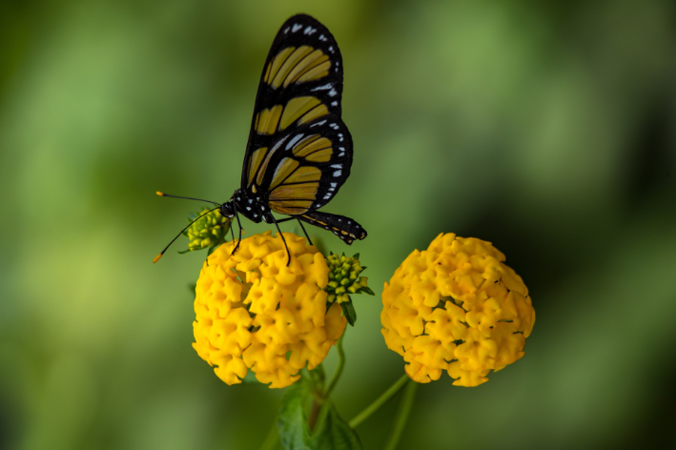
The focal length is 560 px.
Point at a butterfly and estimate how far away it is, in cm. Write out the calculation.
Location: (297, 136)
Endpoints: (289, 260), (310, 16)
Size in the image = √((310 - 289)² + (260 - 16)²) = 245 px
Actual size ≈ 5.3 cm
Distance = focal length · actual size / size in the image = 560 · 5.3 / 245 = 12.1 cm
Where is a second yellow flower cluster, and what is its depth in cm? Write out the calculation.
Location: (457, 312)
Endpoints: (384, 306), (533, 317)
Size in the image = √((533 - 384)² + (317 - 306)²) = 149 px
Actual size ≈ 2.7 cm
Distance = focal length · actual size / size in the image = 560 · 2.7 / 149 = 10.1 cm
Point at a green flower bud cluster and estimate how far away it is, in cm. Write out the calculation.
Location: (345, 282)
Endpoints: (343, 254), (350, 324)
Size in the image = √((350 - 343)² + (324 - 254)²) = 70 px
Actual size ≈ 1.3 cm
Distance = focal length · actual size / size in the image = 560 · 1.3 / 70 = 10.4 cm
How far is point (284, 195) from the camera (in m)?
0.129
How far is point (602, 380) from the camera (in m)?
0.140
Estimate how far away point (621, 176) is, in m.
0.144
